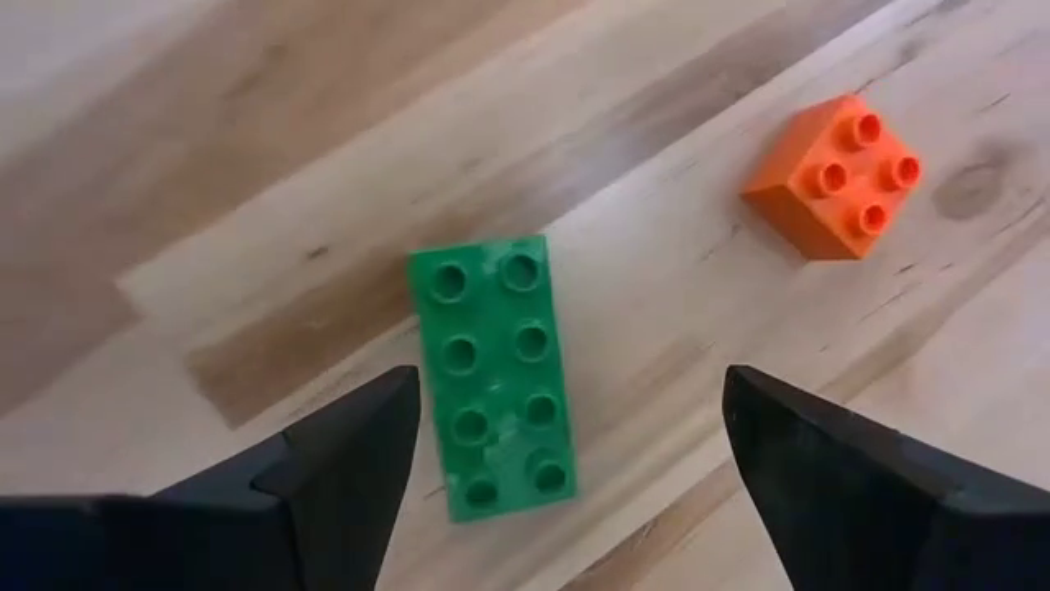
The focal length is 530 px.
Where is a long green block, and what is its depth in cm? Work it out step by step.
Location: (494, 381)
Edges: (475, 243), (515, 511)
Size in pixels = √((515 − 475)² + (511 − 243)²) = 271 px
Physical size ≈ 6.3 cm
Depth = focal length × physical size ÷ size in pixels = 530 × 6.3 ÷ 271 = 12.3 cm
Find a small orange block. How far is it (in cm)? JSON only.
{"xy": [837, 171], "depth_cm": 13.7}
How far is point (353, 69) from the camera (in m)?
0.130
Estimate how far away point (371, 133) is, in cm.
13.2
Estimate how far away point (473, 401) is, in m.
0.120
